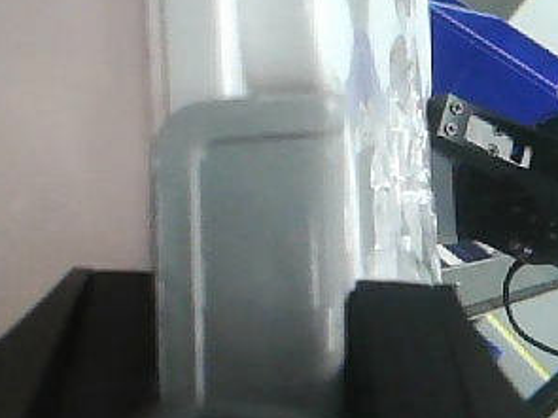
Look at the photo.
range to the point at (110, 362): 9.2 centimetres
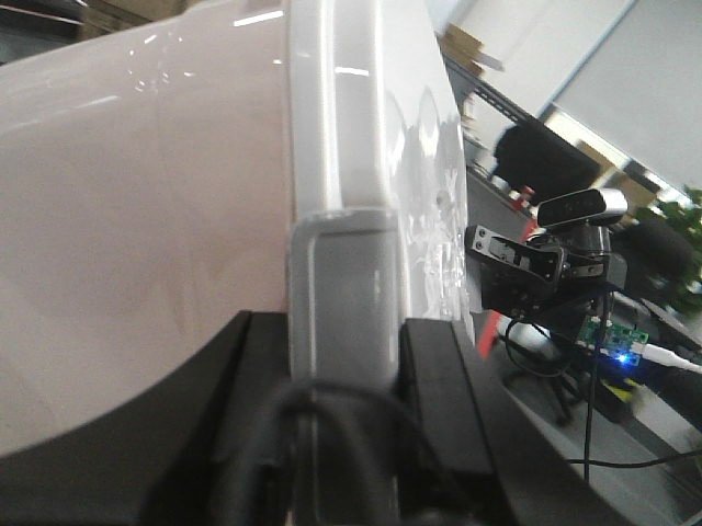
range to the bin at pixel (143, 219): 17.2 centimetres
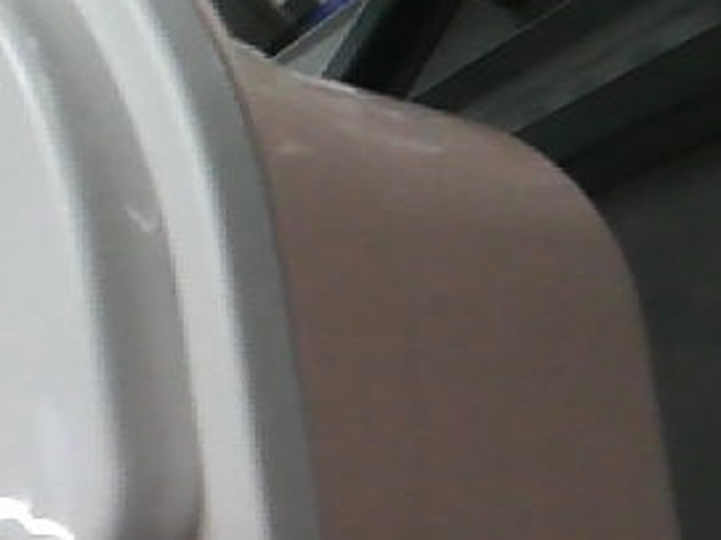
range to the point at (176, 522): 11.5 centimetres
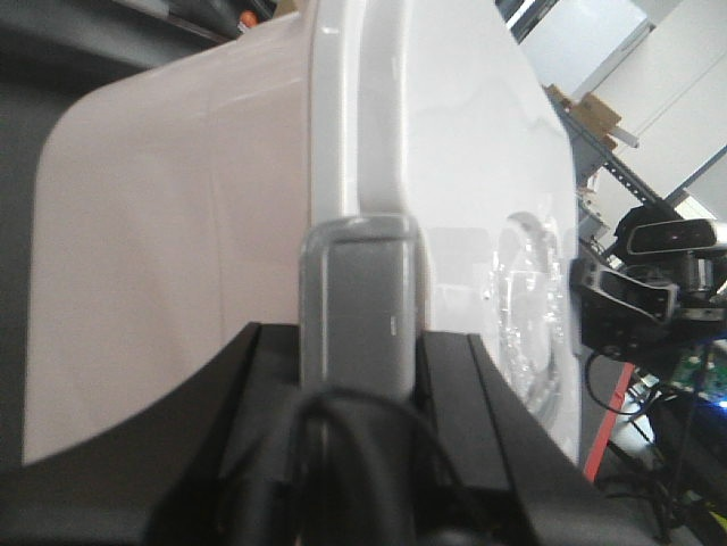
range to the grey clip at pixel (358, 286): 10.1 centimetres
